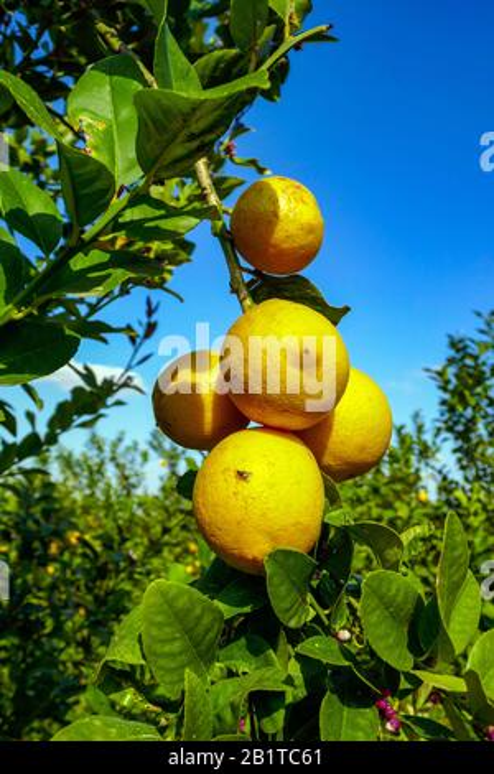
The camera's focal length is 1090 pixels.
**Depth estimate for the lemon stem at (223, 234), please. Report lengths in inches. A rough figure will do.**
24 inches.

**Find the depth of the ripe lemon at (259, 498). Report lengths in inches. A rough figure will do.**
22 inches.

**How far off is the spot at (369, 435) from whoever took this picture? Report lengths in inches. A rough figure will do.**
24 inches.

